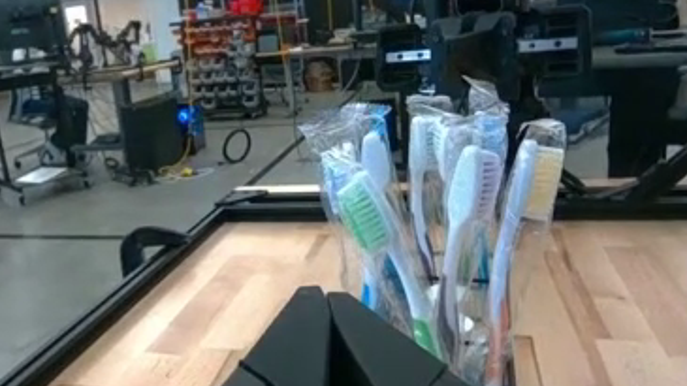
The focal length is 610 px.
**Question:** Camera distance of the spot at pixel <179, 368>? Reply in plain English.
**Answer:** The camera is separated from the spot at pixel <179, 368> by 0.46 m.

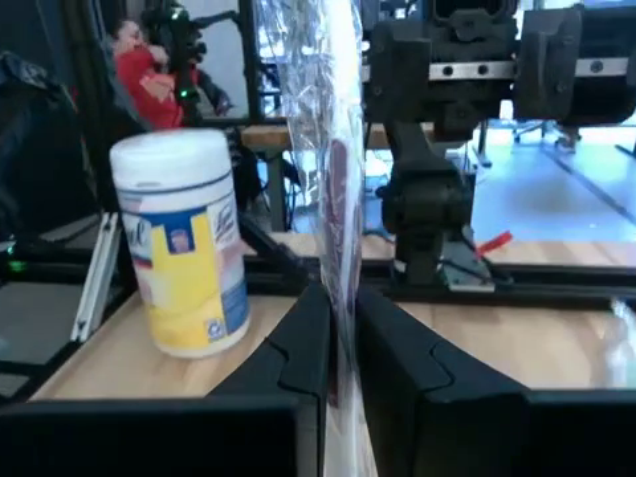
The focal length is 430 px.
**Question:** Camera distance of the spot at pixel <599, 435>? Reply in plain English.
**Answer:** The camera is separated from the spot at pixel <599, 435> by 0.04 m.

